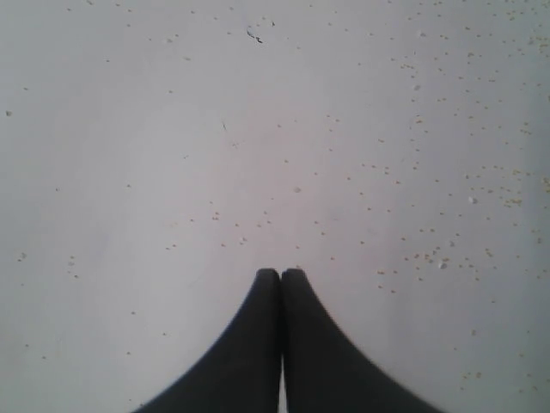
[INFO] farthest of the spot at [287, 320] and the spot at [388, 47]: The spot at [388, 47].
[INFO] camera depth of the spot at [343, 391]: 6.4 centimeters.
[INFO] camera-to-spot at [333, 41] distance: 30.8 centimeters.
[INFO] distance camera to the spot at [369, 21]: 30.8 centimeters.
